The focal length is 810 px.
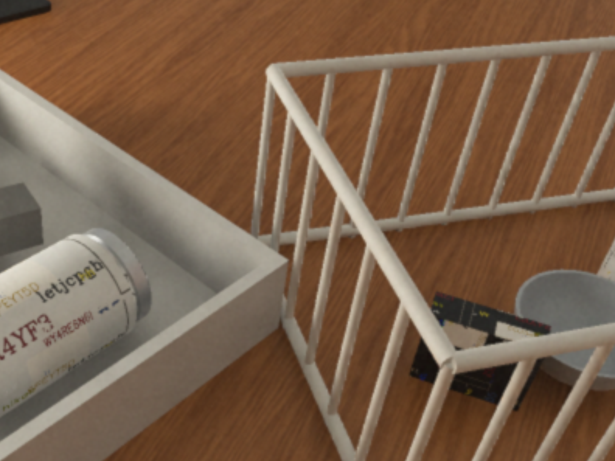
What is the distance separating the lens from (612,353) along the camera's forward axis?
26.98 inches

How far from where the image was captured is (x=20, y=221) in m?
0.618

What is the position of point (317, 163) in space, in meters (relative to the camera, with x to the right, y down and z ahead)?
(0.006, -0.045, 0.560)

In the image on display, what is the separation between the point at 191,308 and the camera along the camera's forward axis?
665 mm

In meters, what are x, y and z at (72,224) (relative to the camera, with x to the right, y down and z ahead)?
(-0.214, -0.006, 0.726)

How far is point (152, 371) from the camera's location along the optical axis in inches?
21.23

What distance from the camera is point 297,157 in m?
0.856

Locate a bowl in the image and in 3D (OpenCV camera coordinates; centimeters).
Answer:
[581,309], at (23.0, 6.7, 70.7)

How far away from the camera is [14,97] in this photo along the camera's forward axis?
0.760 m

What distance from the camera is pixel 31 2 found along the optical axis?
1.028 metres

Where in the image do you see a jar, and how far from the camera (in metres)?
[33,323], 0.528 metres

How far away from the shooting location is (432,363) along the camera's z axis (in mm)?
627

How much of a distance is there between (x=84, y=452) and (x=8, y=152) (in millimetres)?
386
